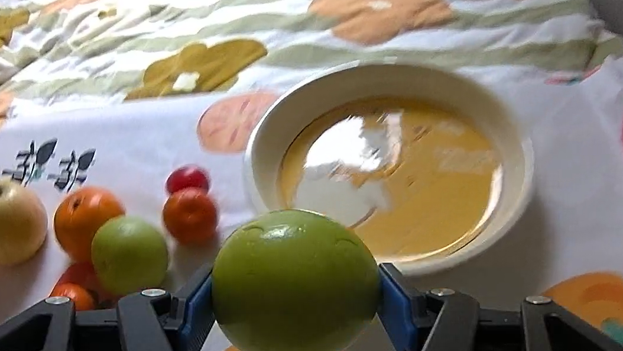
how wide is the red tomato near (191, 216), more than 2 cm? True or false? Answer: True.
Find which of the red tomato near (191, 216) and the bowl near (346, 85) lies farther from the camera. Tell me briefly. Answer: I think the bowl.
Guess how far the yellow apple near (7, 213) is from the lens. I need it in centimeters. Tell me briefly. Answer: Somewhere near 29.5 cm.
